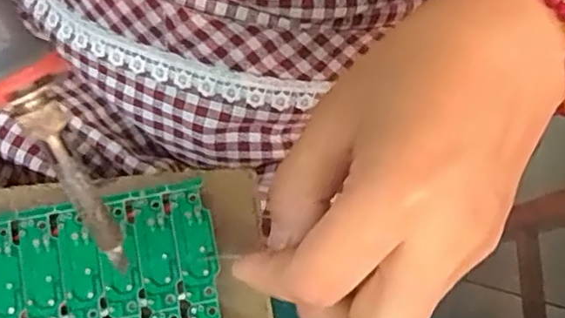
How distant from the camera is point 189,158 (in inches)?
13.97

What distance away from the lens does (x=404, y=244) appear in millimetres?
178

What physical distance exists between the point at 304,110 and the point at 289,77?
2.1cm

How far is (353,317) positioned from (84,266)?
0.103 m

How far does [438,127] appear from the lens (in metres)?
0.176

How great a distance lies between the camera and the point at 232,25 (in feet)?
0.983

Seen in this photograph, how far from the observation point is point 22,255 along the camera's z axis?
22.8 centimetres

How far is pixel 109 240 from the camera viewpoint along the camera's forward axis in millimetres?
200

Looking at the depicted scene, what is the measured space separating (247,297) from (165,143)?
136mm

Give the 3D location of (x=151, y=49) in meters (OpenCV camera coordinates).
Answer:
(-0.066, -0.055, 0.317)

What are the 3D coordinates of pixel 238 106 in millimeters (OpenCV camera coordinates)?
(-23, -27, 322)

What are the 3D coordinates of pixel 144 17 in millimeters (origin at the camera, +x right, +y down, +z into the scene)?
(-67, -69, 308)

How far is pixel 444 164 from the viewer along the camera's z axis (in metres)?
0.171

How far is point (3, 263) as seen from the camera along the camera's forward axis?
22.6cm

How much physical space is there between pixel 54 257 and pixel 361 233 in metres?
0.120

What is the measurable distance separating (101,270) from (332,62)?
0.518 feet

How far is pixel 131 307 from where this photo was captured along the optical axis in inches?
8.84

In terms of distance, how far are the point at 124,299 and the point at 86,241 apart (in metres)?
0.026
